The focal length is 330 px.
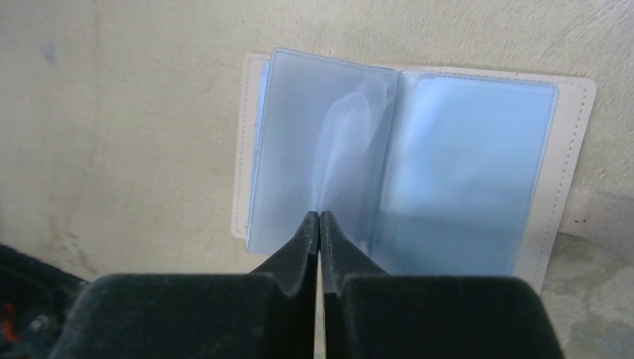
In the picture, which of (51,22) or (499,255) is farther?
(51,22)

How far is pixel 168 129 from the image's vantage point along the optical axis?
0.207 metres

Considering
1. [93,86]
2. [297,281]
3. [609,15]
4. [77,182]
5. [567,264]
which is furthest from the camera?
[77,182]

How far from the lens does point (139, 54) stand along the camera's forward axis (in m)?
0.203

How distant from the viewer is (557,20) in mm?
126

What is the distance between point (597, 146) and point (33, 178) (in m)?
0.380

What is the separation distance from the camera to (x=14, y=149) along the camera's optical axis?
270mm

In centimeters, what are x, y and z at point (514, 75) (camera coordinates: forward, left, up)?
(13.5, -8.0, 4.6)

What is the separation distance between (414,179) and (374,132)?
28mm

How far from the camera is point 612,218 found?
0.432ft

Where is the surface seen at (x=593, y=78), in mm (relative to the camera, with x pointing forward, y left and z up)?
(125, -106, 42)

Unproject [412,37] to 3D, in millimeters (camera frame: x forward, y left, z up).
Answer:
(146, -40, 66)

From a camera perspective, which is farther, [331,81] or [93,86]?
[93,86]

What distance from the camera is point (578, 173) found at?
13.3cm

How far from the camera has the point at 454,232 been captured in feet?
0.490

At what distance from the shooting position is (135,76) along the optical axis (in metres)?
0.208

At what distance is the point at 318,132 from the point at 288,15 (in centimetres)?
6.7

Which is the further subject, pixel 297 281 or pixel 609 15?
pixel 609 15

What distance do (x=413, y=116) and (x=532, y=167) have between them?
5.5 centimetres

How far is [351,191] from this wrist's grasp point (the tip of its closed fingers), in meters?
0.020

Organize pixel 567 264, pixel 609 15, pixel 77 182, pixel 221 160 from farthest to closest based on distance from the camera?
pixel 77 182, pixel 221 160, pixel 567 264, pixel 609 15

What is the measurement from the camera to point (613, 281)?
136mm

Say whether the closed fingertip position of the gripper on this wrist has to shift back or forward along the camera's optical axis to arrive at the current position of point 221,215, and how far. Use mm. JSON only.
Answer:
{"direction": "forward", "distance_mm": 55}

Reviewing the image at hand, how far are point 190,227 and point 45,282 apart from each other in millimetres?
177

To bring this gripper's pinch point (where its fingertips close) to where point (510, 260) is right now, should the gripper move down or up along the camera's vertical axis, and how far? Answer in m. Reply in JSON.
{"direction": "down", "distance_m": 0.019}

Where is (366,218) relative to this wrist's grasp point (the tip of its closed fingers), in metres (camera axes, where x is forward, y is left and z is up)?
(0.008, -0.023, -0.001)
